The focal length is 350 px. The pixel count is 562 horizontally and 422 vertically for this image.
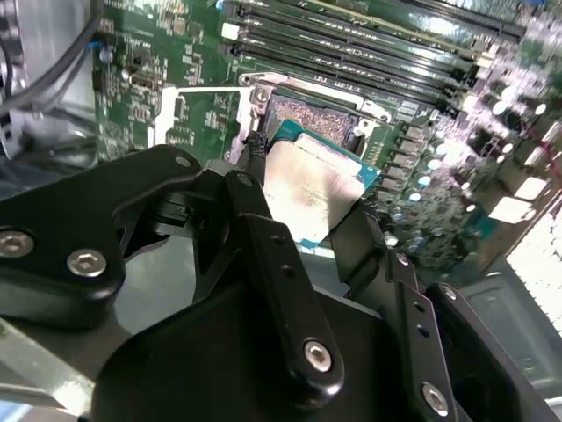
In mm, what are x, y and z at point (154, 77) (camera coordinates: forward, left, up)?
(222, 80, 84)

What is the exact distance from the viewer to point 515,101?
8.77 inches

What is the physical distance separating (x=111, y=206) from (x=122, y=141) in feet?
0.642

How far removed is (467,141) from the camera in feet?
0.786

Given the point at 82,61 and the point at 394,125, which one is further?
the point at 394,125

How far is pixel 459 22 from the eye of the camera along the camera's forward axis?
194mm

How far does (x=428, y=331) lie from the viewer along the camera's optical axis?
0.084 metres

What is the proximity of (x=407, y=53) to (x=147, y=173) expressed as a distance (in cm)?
18.1

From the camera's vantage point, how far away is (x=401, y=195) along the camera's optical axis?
26.7 centimetres

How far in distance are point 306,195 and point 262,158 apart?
28 mm

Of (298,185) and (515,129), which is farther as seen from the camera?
(515,129)

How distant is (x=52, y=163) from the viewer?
278 mm

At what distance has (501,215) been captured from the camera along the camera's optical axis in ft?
0.785

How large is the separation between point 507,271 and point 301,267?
0.760 feet

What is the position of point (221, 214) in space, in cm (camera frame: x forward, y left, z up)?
(10.9, 1.8, -0.2)

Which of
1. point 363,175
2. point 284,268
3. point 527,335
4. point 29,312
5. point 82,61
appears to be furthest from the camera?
point 527,335

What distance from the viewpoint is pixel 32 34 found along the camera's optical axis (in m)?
0.223

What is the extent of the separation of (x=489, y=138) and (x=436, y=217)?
2.88 inches

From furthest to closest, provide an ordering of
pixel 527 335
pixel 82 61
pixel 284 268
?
pixel 527 335 → pixel 82 61 → pixel 284 268

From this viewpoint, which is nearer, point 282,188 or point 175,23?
point 282,188

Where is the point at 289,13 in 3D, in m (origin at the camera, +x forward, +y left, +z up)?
(0.195, -0.006, 0.110)

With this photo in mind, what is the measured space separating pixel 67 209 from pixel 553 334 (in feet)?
0.828

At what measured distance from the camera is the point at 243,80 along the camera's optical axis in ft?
0.725
